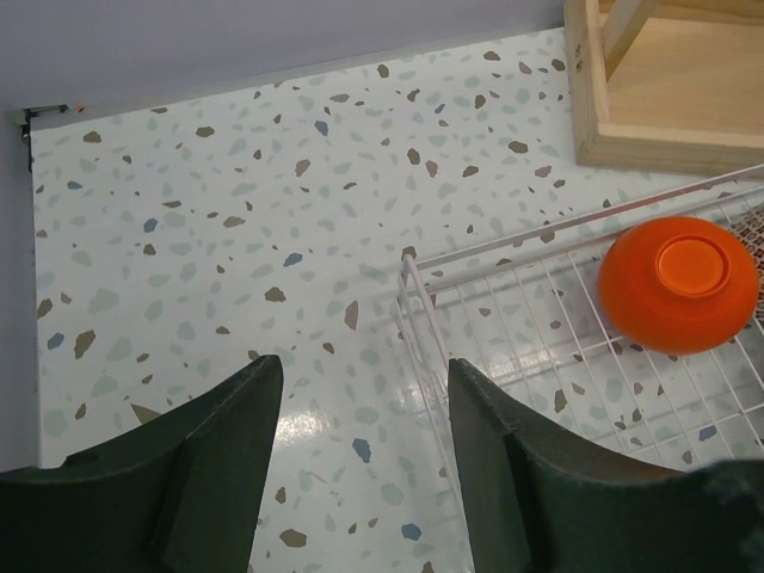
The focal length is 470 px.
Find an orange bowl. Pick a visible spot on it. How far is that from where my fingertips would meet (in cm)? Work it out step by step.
Where the fingertips would meet: pixel (363, 367), depth ≈ 14.8 cm
Orange bowl: pixel (677, 285), depth ≈ 32.5 cm
Ahead = object depth − fingertip depth = 32.5 − 14.8 = 17.7 cm
Right of the fingertips ≈ 21.1 cm
Down from the fingertips ≈ -2.7 cm
Total distance = √(ahead² + right² + down²) = √(17.7² + 21.1² + (-2.7)²) = 27.7 cm
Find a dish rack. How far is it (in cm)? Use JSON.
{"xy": [510, 305], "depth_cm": 43.3}
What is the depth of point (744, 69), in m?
0.534
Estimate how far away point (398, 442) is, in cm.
38.9
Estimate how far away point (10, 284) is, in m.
0.426
